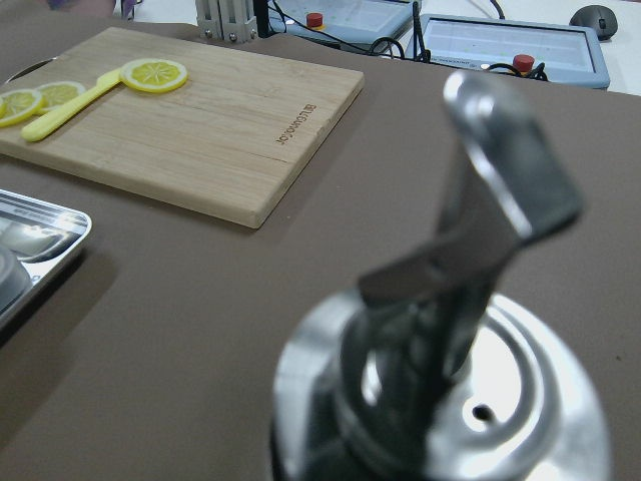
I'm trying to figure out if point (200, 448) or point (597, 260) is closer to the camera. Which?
That's point (200, 448).
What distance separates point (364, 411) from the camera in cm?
Its depth is about 18.8 centimetres.
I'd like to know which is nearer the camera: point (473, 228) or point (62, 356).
Point (473, 228) is the nearer one.
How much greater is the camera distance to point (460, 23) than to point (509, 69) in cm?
Estimated 20.8 centimetres.
